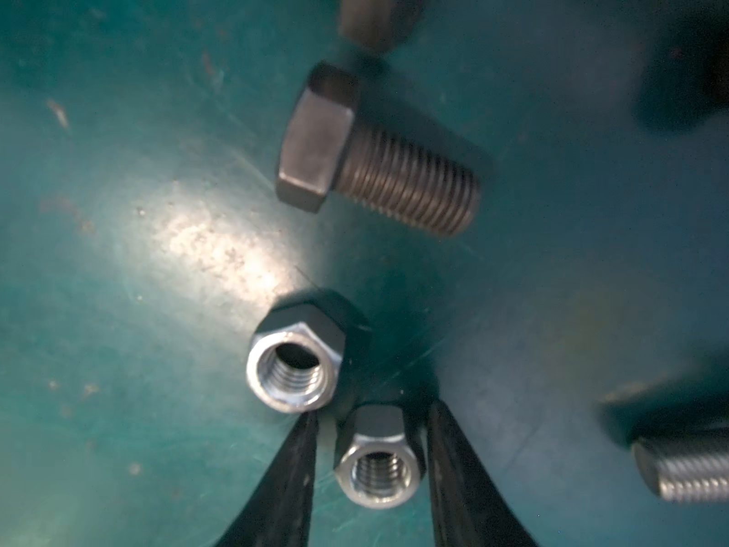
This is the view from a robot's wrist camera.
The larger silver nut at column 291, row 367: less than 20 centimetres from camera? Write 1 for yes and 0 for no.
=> 1
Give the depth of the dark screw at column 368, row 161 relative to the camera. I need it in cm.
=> Approx. 5.8 centimetres.
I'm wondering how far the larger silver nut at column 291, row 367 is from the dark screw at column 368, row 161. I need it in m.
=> Approx. 0.059 metres.
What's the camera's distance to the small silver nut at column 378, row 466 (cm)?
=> Approx. 9.3 centimetres.
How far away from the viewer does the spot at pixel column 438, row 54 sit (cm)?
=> Approx. 6.7 centimetres.
